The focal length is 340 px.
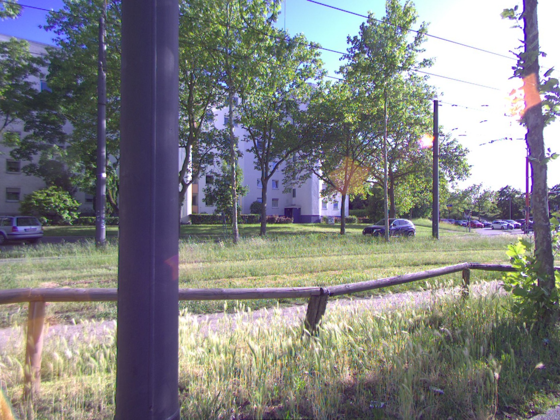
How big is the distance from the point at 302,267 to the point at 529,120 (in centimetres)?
583

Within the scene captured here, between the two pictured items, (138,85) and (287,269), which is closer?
(138,85)

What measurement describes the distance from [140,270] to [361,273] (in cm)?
497

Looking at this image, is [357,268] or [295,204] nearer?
[357,268]

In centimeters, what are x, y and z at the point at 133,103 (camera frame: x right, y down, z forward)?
(-76, -53, 179)

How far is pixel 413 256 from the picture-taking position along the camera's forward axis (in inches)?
437

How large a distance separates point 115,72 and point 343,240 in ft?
44.8

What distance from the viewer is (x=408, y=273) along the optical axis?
7.51 meters

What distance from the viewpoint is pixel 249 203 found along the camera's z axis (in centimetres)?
4863

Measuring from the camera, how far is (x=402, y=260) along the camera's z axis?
10340 millimetres

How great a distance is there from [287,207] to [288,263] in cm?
4484

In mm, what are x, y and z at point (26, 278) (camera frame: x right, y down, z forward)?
(-5007, 1302, 6883)

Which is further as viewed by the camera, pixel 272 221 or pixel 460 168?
pixel 272 221

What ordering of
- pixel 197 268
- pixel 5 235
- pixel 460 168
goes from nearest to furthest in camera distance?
pixel 197 268, pixel 5 235, pixel 460 168

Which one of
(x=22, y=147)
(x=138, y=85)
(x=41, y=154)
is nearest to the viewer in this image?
(x=138, y=85)

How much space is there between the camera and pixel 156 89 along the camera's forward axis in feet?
6.10

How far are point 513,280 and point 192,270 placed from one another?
20.5 ft

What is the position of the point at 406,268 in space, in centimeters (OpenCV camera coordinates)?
(327, 145, 881)

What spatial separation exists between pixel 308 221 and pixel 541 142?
135ft

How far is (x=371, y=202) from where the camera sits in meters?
48.0

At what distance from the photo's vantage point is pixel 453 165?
33.8 metres

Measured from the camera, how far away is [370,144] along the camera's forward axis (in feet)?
100.0

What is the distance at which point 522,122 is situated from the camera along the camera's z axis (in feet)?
14.4
